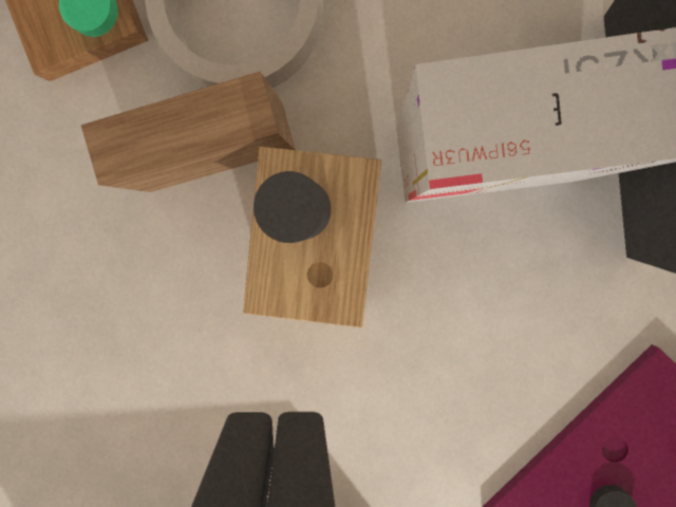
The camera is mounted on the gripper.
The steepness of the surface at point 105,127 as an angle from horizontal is 0 deg.
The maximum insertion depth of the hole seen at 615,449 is 0.3 centimeters.
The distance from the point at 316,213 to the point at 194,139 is 8.3 centimeters.
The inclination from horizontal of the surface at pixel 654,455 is 0 deg.
